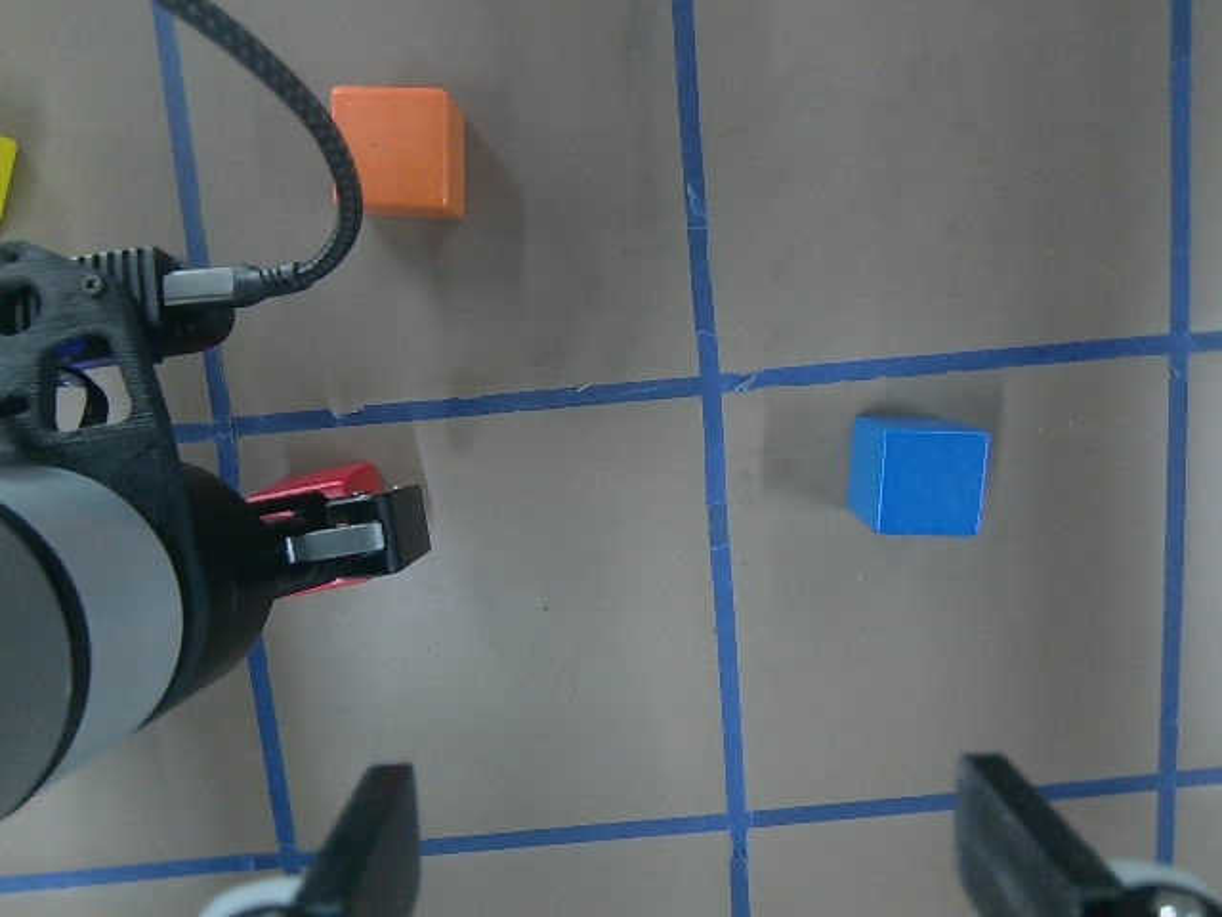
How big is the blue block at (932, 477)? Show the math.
Actual span ≈ 6.2 cm
Edge pixels: (850, 471), (983, 481)
Span in pixels = sqrt((983 - 850)^2 + (481 - 471)^2) = 133 px
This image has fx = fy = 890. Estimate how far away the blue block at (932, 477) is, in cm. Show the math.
Depth = focal length * actual span / span in pixels = 890 * 6.2 / 133 = 41.5 cm
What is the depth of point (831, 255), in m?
0.43
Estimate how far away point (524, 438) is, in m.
0.45
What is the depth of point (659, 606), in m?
0.47
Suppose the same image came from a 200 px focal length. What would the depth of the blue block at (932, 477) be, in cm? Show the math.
Depth = focal length * actual span / span in pixels = 200 * 6.2 / 133 = 9.3 cm
